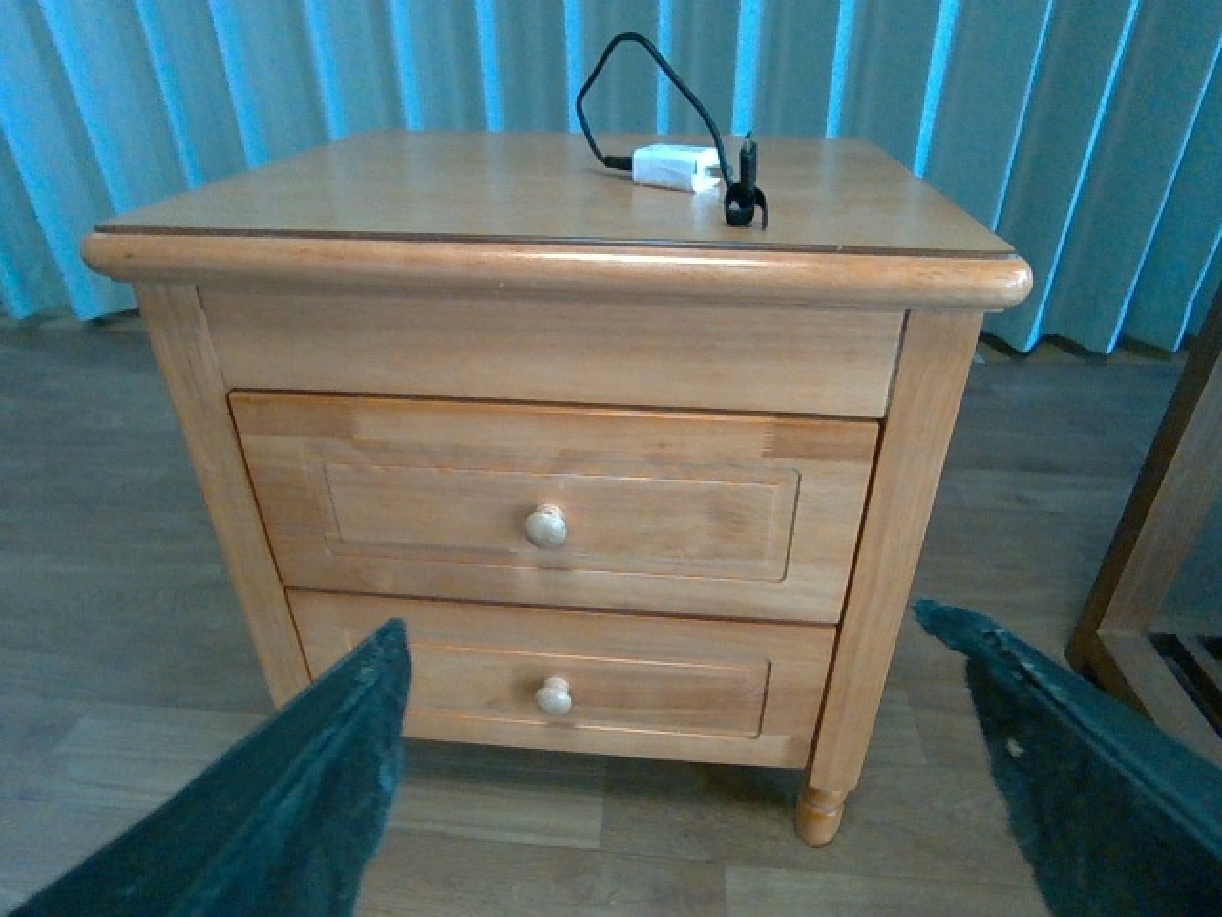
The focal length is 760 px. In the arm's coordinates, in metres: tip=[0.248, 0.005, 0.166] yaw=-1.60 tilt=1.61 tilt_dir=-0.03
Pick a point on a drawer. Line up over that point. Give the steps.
Drawer: pixel (684, 514)
Spot straight below the gripper: below the picture
Gap right in the picture: about 0.029 m
Gap up in the picture: about 0.308 m
Picture right, in the arm's axes = (cos(yaw), sin(yaw)) = (cos(-1.60), sin(-1.60)) = (-0.029, -1.000)
Picture up, in the arm's axes = (-sin(yaw), cos(yaw)) = (1.000, -0.029)
Move = gap right * picture right + gap up * picture up = 0.029 * (-0.029, -1.000) + 0.308 * (1.000, -0.029) = (0.307, -0.038) m
Goal = tip + move = (0.248, 0.005) + (0.307, -0.038) = (0.555, -0.033) m
Distance to move = sqrt(0.307^2 + (-0.038)^2) = 0.309 m
Lined up before the move (within 0.02 m)? 0.309 >= 0.02, so no
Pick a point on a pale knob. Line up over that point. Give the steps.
Pale knob: pixel (554, 698)
Spot straight below the gripper: below the picture
Gap right in the picture: about -0.056 m
Gap up in the picture: about 0.310 m
Picture right, in the arm's axes = (cos(yaw), sin(yaw)) = (cos(-1.60), sin(-1.60)) = (-0.029, -1.000)
Picture up, in the arm's axes = (-sin(yaw), cos(yaw)) = (1.000, -0.029)
Move = gap right * picture right + gap up * picture up = -0.056 * (-0.029, -1.000) + 0.310 * (1.000, -0.029) = (0.312, 0.047) m
Goal = tip + move = (0.248, 0.005) + (0.312, 0.047) = (0.560, 0.052) m
Distance to move = sqrt(0.312^2 + 0.047^2) = 0.316 m
Lined up before the move (within 0.02 m)? 0.316 >= 0.02, so no
